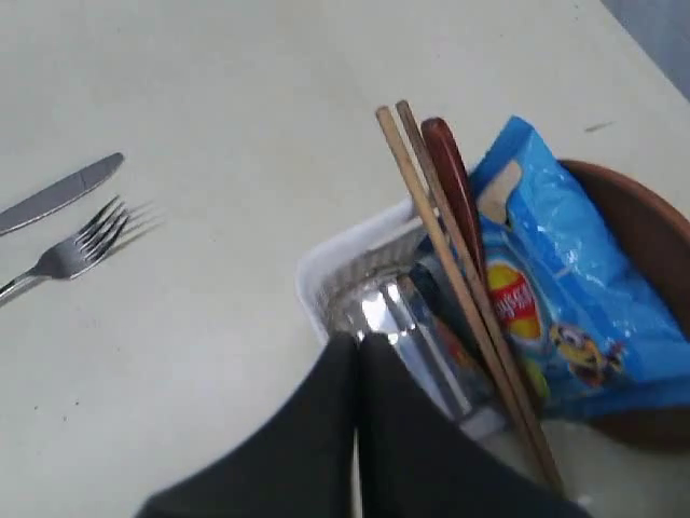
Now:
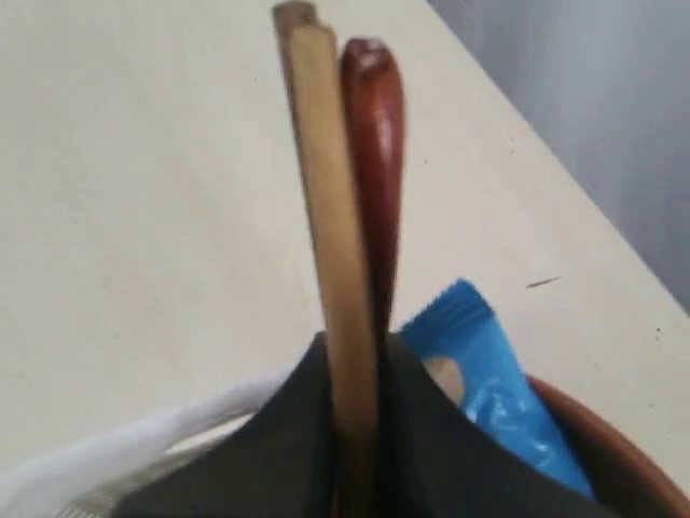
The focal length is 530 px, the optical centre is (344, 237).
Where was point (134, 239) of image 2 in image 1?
[285, 118]
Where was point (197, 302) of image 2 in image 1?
[332, 159]
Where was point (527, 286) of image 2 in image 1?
[586, 130]
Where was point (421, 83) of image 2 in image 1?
out of view
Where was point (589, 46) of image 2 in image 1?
out of view
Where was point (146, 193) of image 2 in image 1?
[288, 85]
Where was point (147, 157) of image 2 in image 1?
[285, 57]
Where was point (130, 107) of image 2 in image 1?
[269, 19]
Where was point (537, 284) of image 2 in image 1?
[593, 128]
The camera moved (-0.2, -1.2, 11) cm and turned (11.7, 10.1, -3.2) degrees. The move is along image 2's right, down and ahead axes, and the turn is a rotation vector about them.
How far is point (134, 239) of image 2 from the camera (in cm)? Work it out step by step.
Same point in image 1: (285, 118)
Lens distortion: small
With the camera's turn undone = (285, 118) rotated by (-11.7, -10.1, 3.2) degrees = (194, 220)
Parallax in x = 194 - 134 = 60 px
Pixels from centre = 194 - 344 = -150 px
Depth = (focal length * move right - pixels from centre * move ahead) / parallax = (530 * (-0.2) - (-150) * 11) / 60 = (-106 - (-1650)) / 60 = 1544 / 60 = 25.7 cm
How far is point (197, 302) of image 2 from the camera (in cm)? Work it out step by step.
Same point in image 1: (332, 159)
Lens distortion: small
With the camera's turn undone = (332, 159) rotated by (-11.7, -10.1, 3.2) degrees = (239, 264)
Parallax in x = 239 - 197 = 42 px
Pixels from centre = 239 - 344 = -105 px
Depth = (focal length * move right - pixels from centre * move ahead) / parallax = (530 * (-0.2) - (-105) * 11) / 42 = (-106 - (-1155)) / 42 = 1049 / 42 = 25.0 cm
